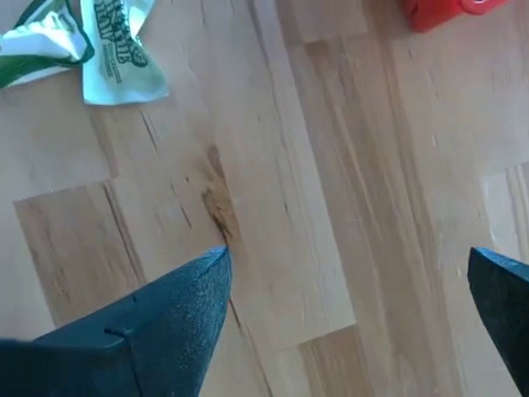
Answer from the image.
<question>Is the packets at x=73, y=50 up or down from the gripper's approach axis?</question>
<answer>up</answer>
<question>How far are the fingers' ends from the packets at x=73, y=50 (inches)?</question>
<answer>5.8in</answer>
